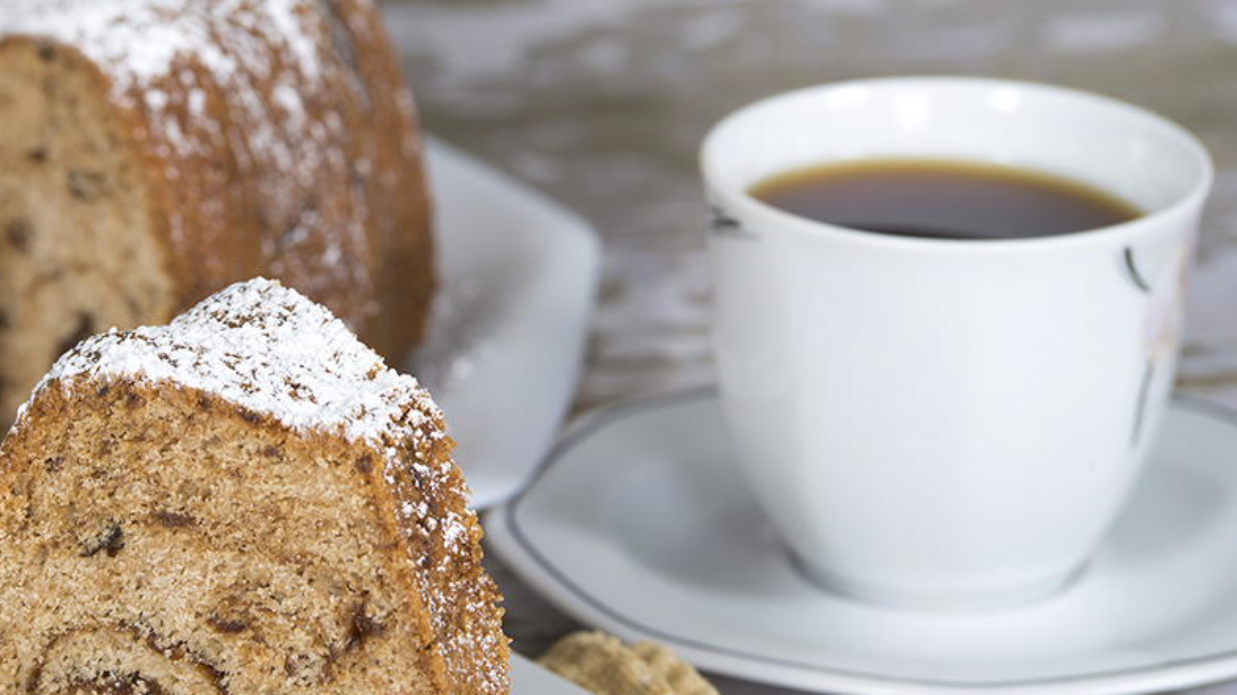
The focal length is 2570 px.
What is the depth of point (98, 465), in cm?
33.9
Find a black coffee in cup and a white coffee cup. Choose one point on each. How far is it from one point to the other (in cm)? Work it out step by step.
Black coffee in cup: at (944, 199), depth ≈ 43.7 cm
White coffee cup: at (947, 338), depth ≈ 40.0 cm
Gap in the image plane ≈ 2.6 cm
Depth gap = 43.7 − 40.0 = 3.7 cm
Distance = √(gap in the image plane² + depth gap²) = √(2.6² + 3.7²) = 4.5 cm
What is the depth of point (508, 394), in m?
0.50
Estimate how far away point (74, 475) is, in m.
0.34
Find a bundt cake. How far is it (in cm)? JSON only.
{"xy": [232, 631], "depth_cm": 34.3}
